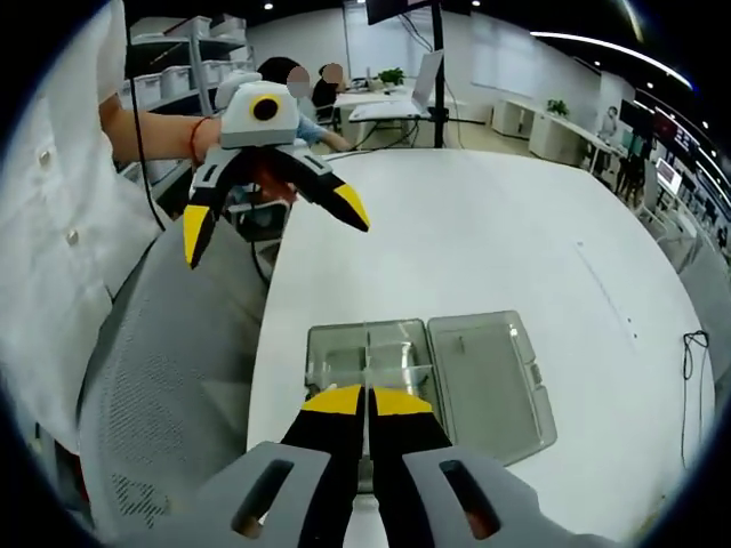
Query: Give an estimate of the distance between point (416, 311) and the box at pixel (394, 348).
A) 6 cm
B) 10 cm
Result: A
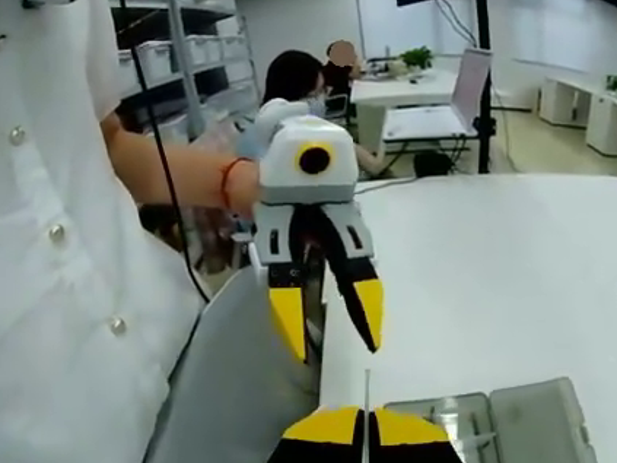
Query: Give an estimate of the distance between point (378, 5) and point (569, 360).
A) 249 cm
B) 1024 cm
C) 505 cm
Result: C
